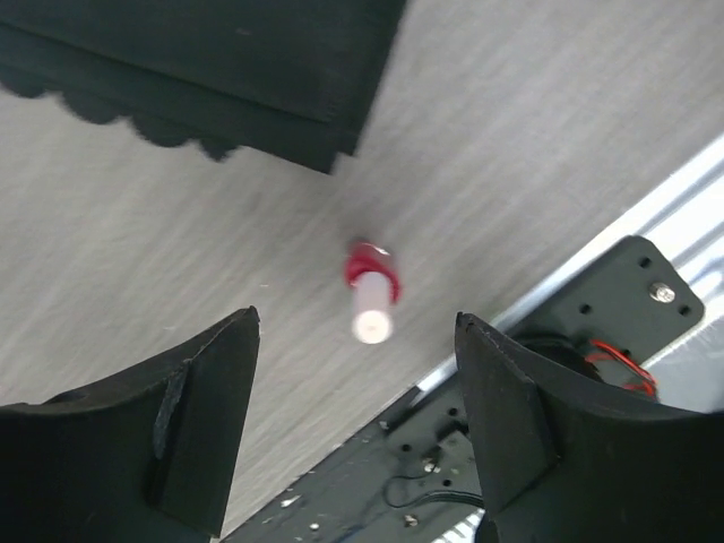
(1) distance camera the white cap at pixel x=371, y=296
I need it in cm.
Solution: It's about 18.2 cm away.
(2) What depth would a depth sensor at the camera report for the surface at x=322, y=417 in cm?
Solution: Around 29.0 cm.
(3) Tell me the distance between the camera and the surface at x=10, y=312. I need it in cm.
Solution: The camera is 27.2 cm from the surface at x=10, y=312.
(4) What is the depth value of the surface at x=240, y=264 in cm?
Solution: Roughly 25.8 cm from the viewpoint.
(5) Is the surface at x=129, y=286 less than 60 cm from the camera?
Solution: Yes.
(6) Tell me the distance between the camera and the surface at x=440, y=307. I need it in cm.
Solution: 26.3 cm, roughly.
